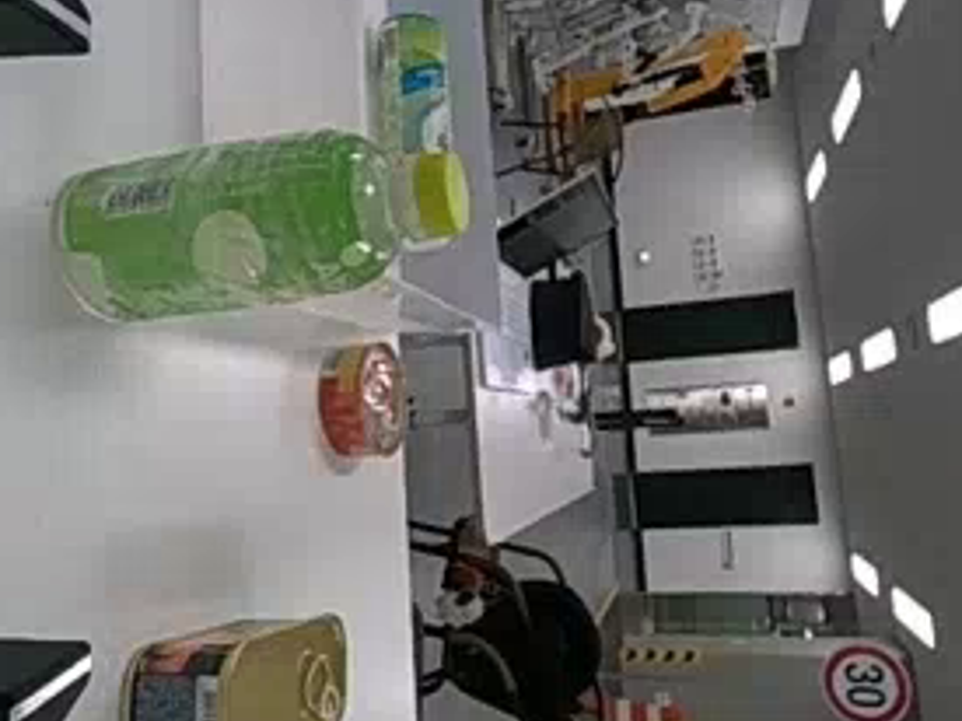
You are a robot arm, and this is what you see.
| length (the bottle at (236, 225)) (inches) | 6.0 |
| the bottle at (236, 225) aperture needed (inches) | 2.3 |
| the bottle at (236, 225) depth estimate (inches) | 10.3 |
